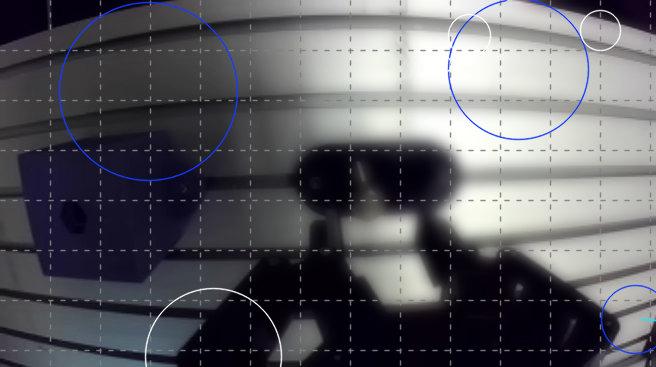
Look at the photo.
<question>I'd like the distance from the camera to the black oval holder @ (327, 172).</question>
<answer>228 mm.</answer>
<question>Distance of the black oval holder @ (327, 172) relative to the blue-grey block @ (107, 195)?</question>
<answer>128 mm.</answer>
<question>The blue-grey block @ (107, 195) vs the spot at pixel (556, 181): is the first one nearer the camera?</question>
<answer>Yep.</answer>
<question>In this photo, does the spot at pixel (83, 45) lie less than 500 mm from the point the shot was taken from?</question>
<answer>Yep.</answer>
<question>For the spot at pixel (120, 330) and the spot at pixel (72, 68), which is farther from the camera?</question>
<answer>The spot at pixel (120, 330).</answer>
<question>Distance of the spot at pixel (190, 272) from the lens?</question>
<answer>256 mm.</answer>
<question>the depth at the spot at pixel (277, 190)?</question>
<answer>242 mm.</answer>
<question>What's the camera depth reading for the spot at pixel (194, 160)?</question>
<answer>236 mm.</answer>
